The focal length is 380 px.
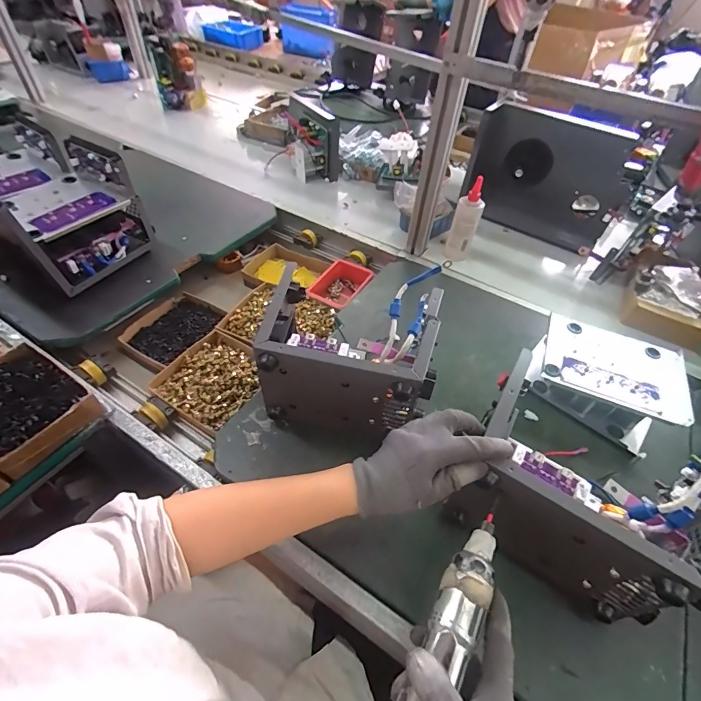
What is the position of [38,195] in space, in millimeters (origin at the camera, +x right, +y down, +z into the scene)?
(-576, -287, 704)

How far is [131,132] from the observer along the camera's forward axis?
1.226 metres

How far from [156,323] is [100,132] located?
0.863 meters

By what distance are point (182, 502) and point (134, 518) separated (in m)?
0.043

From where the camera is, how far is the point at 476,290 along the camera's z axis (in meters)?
0.802

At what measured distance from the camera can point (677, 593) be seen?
0.316 meters

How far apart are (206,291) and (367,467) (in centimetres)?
65.5

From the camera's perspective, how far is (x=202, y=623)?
1.519ft

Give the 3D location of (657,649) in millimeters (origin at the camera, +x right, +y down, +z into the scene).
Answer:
(324, 315, 402)

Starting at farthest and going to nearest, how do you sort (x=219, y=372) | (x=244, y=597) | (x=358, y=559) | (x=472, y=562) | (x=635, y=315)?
(x=635, y=315), (x=219, y=372), (x=244, y=597), (x=358, y=559), (x=472, y=562)

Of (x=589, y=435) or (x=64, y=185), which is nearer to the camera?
(x=589, y=435)

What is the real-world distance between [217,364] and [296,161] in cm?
70.5

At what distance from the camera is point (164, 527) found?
0.341 m

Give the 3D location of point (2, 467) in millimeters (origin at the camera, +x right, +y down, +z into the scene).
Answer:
(-425, 144, 466)

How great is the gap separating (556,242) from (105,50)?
179.6cm

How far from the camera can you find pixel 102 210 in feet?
2.228

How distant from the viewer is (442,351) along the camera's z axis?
0.658 m

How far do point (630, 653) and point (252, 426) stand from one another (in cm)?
51.0

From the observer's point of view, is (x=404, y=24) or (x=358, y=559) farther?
(x=404, y=24)

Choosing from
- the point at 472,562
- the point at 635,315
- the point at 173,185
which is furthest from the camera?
the point at 173,185

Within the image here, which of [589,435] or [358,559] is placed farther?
[589,435]

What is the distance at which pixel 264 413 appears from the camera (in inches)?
22.76

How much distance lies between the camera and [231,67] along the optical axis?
7.026 ft
